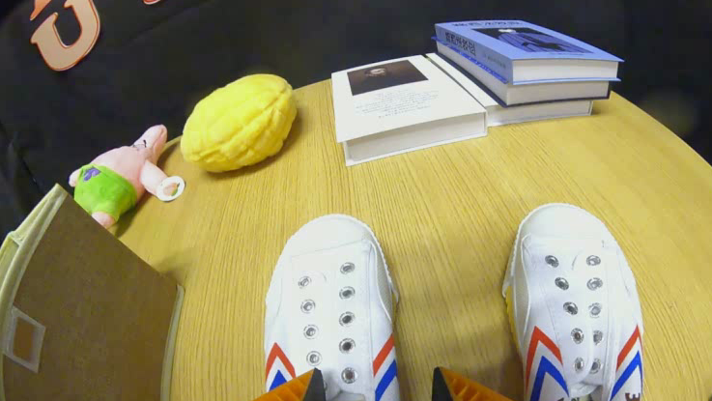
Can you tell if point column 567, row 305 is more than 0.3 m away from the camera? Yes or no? No.
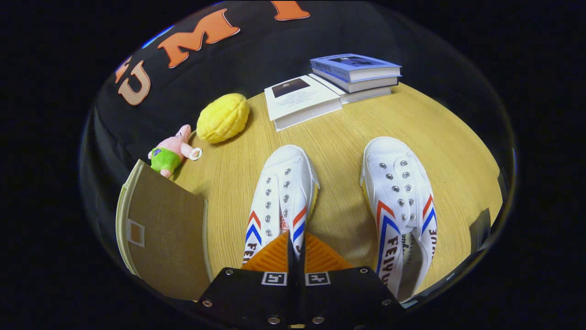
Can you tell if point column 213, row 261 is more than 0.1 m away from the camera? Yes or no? Yes.
